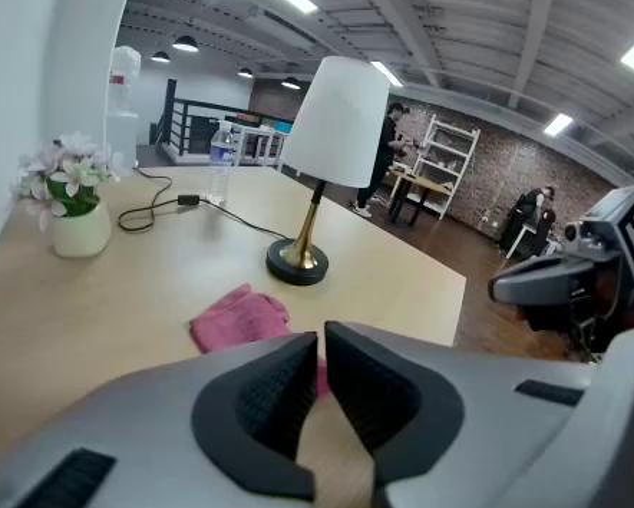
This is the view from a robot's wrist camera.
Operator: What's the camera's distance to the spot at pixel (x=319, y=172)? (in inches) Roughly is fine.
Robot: 11 inches.
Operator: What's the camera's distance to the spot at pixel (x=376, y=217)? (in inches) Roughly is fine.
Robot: 127 inches.
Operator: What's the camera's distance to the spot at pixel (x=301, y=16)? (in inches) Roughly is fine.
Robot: 94 inches.
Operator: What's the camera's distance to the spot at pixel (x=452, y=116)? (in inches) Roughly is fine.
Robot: 149 inches.
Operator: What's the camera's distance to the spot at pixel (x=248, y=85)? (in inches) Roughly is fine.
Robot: 200 inches.
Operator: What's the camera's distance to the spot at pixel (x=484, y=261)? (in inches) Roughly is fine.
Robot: 112 inches.
